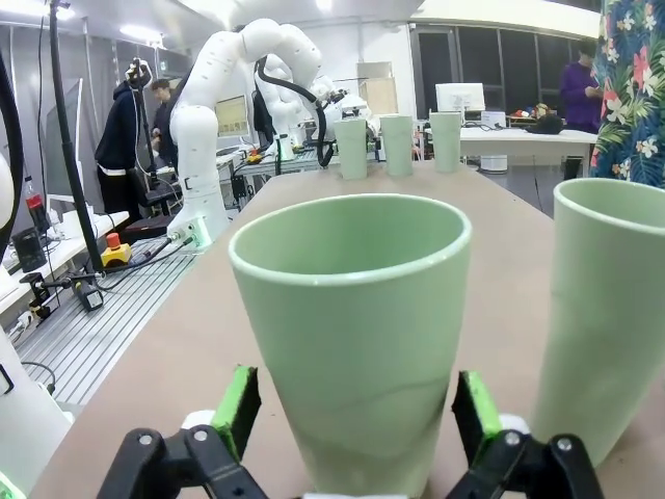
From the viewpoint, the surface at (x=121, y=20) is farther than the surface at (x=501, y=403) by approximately 331.7 cm.
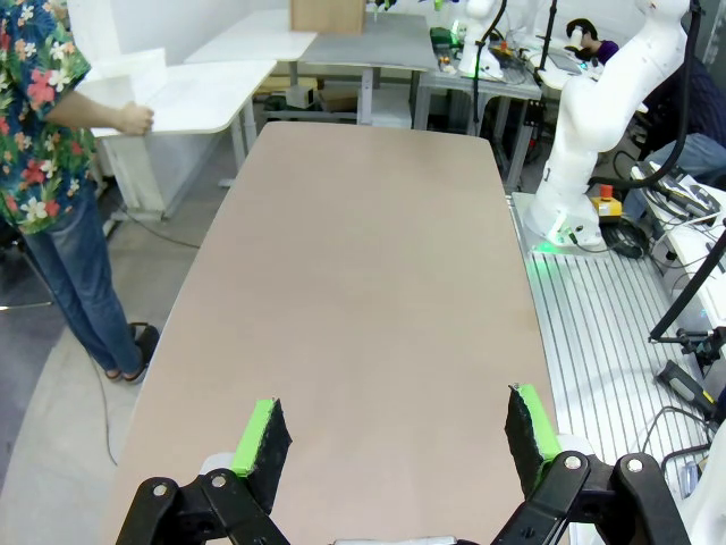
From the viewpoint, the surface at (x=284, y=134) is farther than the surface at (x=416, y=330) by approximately 38.6 cm.
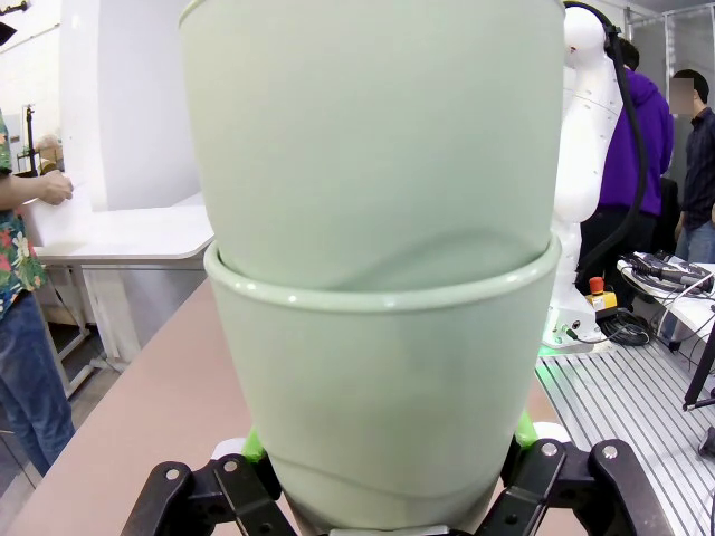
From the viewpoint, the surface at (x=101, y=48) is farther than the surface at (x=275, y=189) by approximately 137.2 cm.
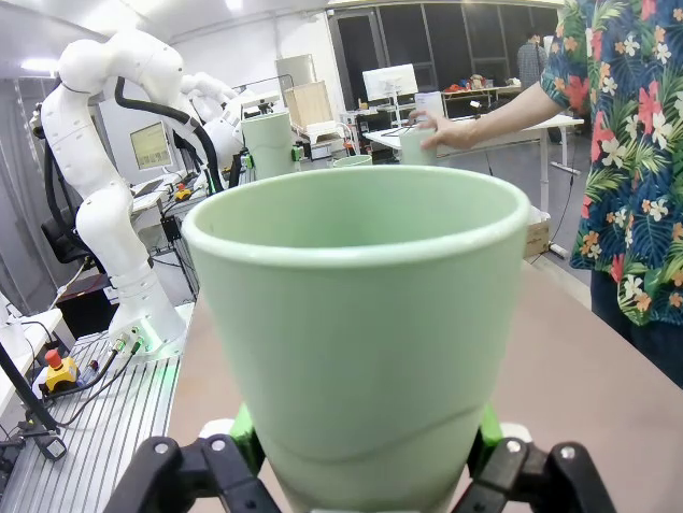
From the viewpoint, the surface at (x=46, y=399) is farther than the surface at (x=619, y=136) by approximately 24.1 cm.
